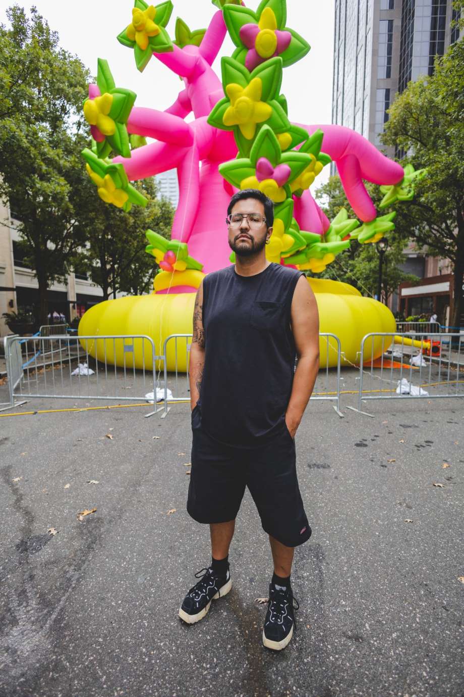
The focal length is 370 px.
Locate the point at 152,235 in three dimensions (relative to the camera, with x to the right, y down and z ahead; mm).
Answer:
(-2057, -2901, 9523)

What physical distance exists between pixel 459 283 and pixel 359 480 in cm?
1511

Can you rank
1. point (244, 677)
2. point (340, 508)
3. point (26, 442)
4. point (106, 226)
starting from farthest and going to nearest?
point (106, 226) → point (26, 442) → point (340, 508) → point (244, 677)

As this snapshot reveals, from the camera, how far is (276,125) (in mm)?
7594

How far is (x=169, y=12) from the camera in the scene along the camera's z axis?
8812 mm

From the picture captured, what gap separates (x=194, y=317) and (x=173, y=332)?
6.43 meters

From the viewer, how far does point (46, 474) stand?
4.03 meters

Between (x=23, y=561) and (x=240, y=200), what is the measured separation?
112 inches

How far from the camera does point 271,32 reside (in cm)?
721

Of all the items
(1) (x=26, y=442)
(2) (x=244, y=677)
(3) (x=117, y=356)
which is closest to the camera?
(2) (x=244, y=677)

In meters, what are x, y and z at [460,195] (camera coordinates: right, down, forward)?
(8.35, -5.57, 13.51)

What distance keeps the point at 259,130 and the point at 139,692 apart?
27.3ft

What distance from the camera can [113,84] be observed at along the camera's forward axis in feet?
26.4

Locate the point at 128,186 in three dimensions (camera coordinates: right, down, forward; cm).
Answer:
(-254, -397, 907)

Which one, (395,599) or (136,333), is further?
(136,333)

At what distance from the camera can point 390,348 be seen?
16.1 m

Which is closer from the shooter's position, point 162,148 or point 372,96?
point 162,148

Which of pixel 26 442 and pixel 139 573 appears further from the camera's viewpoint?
pixel 26 442

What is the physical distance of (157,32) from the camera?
8680mm

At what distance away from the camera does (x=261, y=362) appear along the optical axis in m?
1.89

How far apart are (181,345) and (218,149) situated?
20.6 feet

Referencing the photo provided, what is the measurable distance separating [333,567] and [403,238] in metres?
17.4

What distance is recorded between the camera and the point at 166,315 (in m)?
8.80
